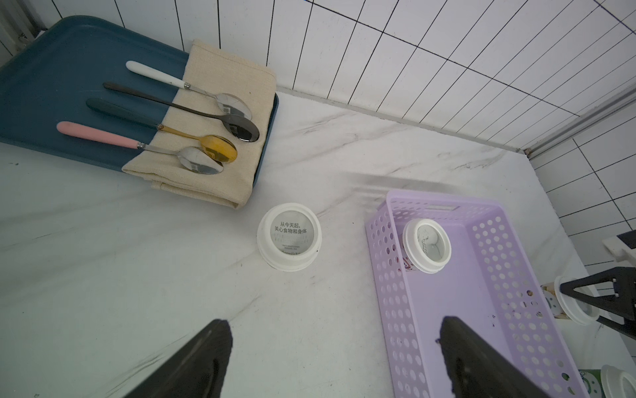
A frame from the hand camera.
1. Is the lilac basket @ <484, 289> close enough for the gripper's fingertips, given they can travel 0.29 meters at most? (Y/N)
N
2. The lilac basket @ <484, 289> is the destination. Which way should the beige woven cloth @ <217, 71> be pushed: left or right?
right
3. in the photo, does the lilac basket @ <484, 289> have to go down or up to get to the beige woven cloth @ <217, 71>?
up
